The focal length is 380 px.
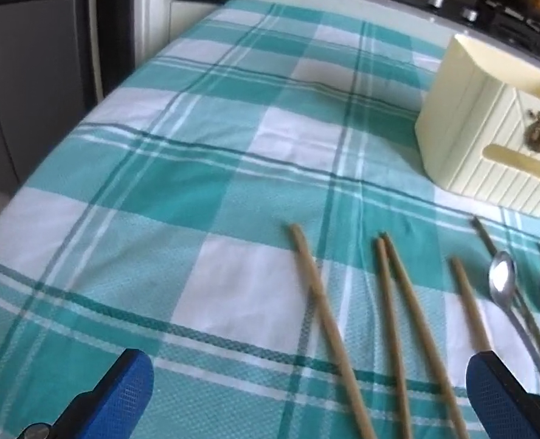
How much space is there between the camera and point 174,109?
1.221 ft

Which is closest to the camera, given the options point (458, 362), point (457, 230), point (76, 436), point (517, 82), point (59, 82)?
point (76, 436)

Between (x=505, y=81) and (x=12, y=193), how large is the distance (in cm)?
154.2

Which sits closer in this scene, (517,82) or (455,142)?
(455,142)

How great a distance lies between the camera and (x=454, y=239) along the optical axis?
29.4 cm

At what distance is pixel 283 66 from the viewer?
476 mm

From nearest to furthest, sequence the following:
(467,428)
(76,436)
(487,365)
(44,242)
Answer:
(76,436), (487,365), (467,428), (44,242)

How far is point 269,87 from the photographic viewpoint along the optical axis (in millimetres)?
428

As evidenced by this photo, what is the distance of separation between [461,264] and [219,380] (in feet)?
0.673

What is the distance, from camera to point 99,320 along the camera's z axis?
21.0 centimetres

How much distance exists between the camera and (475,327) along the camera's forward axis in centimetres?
23.4

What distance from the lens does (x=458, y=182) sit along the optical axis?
327 millimetres

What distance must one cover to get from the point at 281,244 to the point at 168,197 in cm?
9.6

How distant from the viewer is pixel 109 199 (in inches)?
10.95

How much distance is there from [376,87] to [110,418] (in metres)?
0.487

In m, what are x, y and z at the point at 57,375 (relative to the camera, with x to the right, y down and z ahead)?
(-0.126, 0.087, 0.180)

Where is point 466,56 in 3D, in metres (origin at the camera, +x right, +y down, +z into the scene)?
(0.171, -0.151, 0.282)

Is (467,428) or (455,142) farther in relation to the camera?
(455,142)

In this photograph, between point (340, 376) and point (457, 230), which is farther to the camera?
point (457, 230)

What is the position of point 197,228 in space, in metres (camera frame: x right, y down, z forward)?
(-0.053, 0.006, 0.269)

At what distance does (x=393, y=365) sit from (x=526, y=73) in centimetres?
36.3

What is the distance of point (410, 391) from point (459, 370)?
42 millimetres

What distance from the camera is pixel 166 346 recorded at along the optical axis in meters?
0.205
